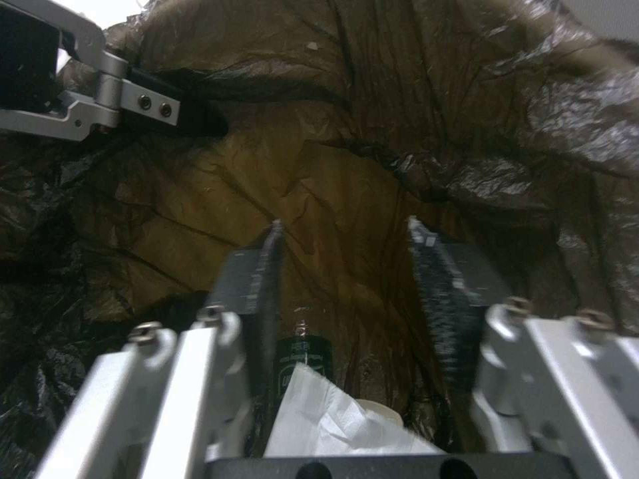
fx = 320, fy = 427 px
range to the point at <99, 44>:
6.3 inches
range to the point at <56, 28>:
5.9 inches
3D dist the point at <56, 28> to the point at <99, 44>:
0.6 inches
